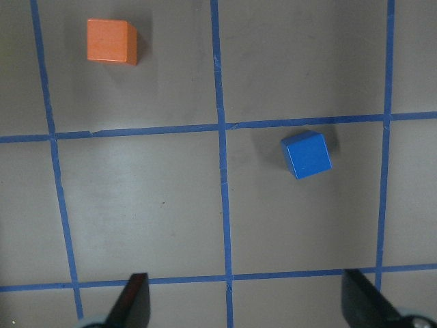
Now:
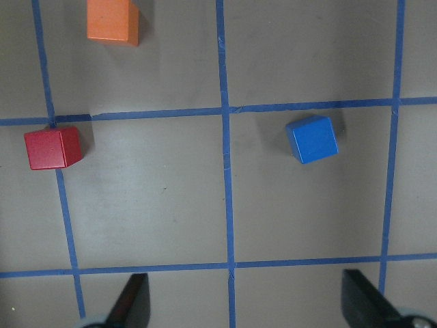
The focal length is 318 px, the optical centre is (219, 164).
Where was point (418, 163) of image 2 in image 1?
[410, 176]
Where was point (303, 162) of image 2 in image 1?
[298, 177]
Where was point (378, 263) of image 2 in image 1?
[373, 274]
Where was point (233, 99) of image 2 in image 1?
[229, 116]
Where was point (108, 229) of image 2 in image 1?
[108, 243]
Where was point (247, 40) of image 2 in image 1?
[242, 59]
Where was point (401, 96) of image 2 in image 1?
[392, 112]
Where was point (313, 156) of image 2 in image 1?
[307, 172]
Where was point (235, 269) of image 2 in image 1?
[233, 281]
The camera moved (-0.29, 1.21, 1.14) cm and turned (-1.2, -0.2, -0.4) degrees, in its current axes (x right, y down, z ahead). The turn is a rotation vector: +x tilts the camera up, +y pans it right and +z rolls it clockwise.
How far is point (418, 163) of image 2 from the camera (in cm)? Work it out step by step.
Match in image 1: (410, 176)
Lens distortion: small
Corrected for the turn = (410, 176) rotated by (1.2, 0.2, 0.4) degrees = (411, 171)
Parallax in y = 171 - 163 = 8 px, too small to triangulate
Estimated depth ≈ 45.9 cm
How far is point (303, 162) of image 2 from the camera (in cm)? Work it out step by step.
Match in image 1: (298, 177)
Lens distortion: small
Corrected for the turn = (298, 177) rotated by (1.2, 0.2, 0.4) degrees = (299, 171)
Parallax in y = 171 - 162 = 9 px, too small to triangulate
Estimated depth ≈ 40.8 cm
